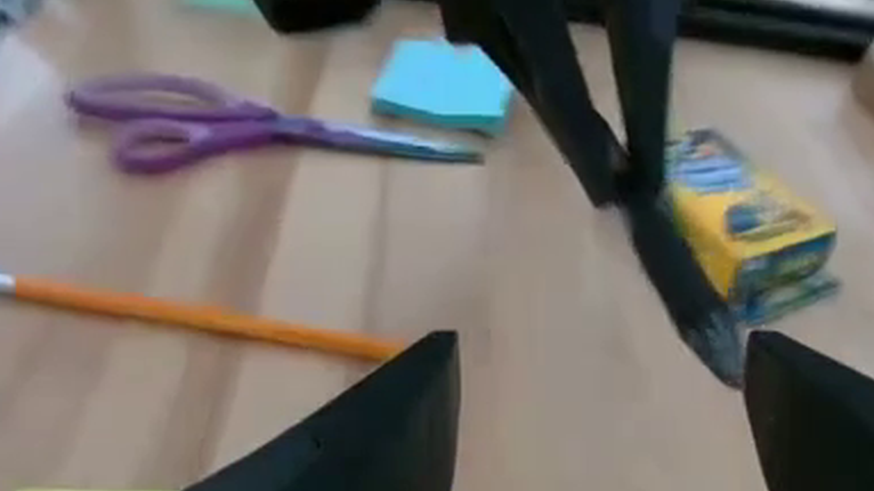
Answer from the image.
fingertip distance (the orange pencil) = 25 centimetres
